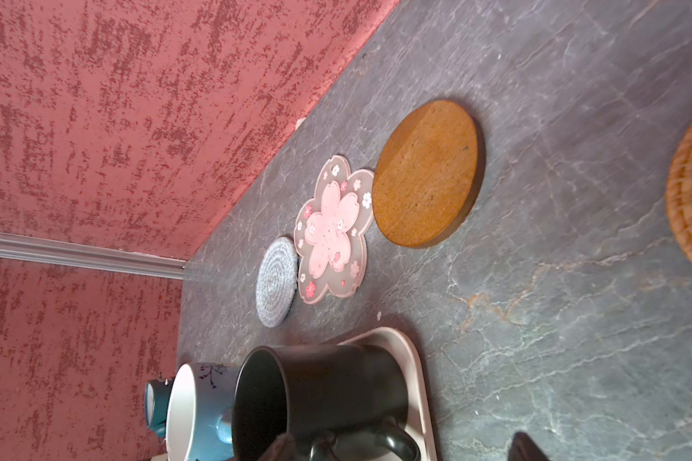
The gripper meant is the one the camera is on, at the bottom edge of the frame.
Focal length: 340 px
Estimate how far the flower coaster @ 334,219 sits to the left or right of the gripper tips.
(A) 69 mm to the left (B) 69 mm to the right
=> (A)
Estimate how far the black mug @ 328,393 sits to the left or right of the gripper tips.
(A) 43 mm to the left (B) 43 mm to the right
=> (A)
I need the approach-axis distance from the fingertips to the flower coaster @ 334,219.
(A) 279 mm (B) 129 mm
=> (A)
